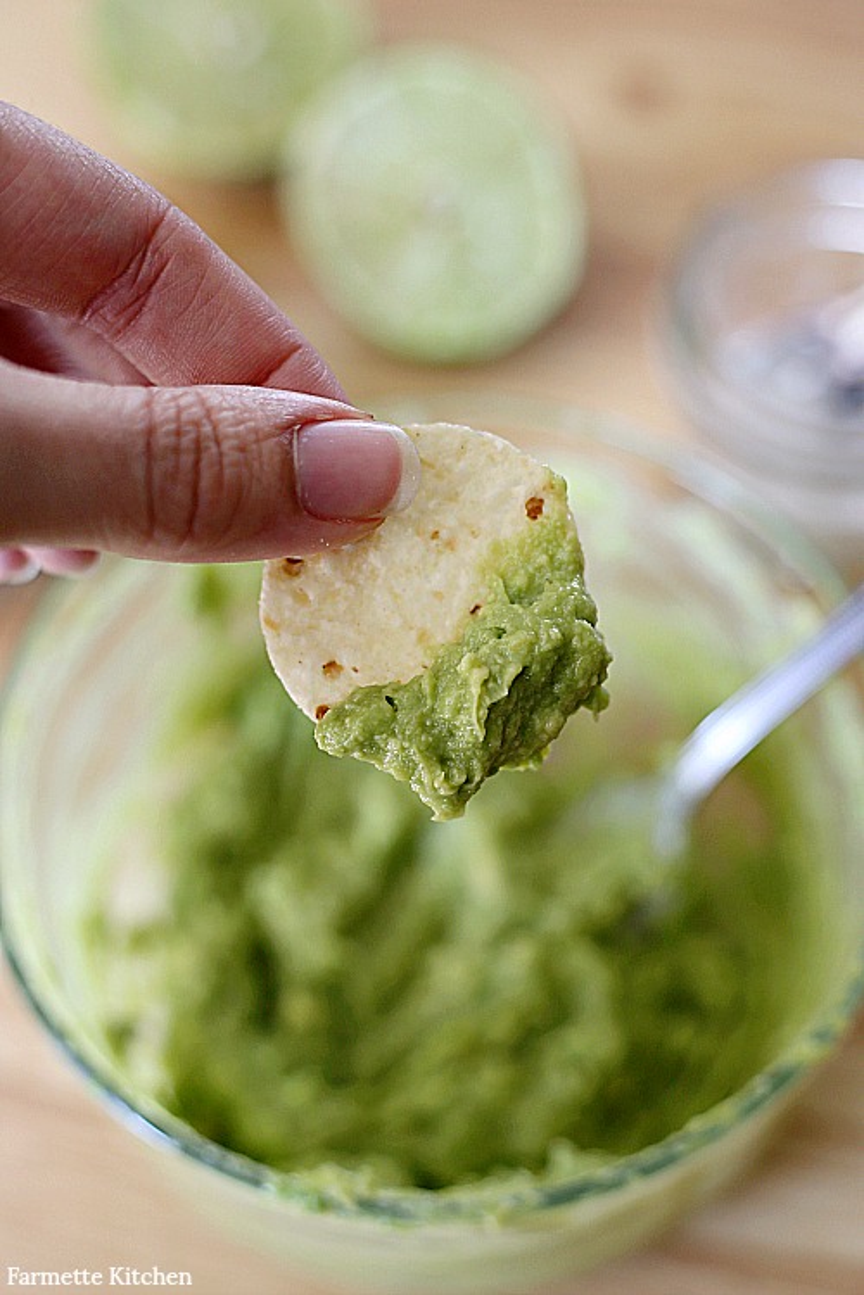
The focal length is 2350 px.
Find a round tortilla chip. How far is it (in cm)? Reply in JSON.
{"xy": [403, 572], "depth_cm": 29.0}
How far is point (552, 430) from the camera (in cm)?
39.2
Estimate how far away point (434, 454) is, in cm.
29.2
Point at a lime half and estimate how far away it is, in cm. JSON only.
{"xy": [436, 204], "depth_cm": 46.2}
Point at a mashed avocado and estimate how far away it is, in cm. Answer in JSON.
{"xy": [434, 945], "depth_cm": 38.1}
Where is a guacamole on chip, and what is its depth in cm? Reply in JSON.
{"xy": [444, 624], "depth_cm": 29.1}
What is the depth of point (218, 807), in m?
0.38
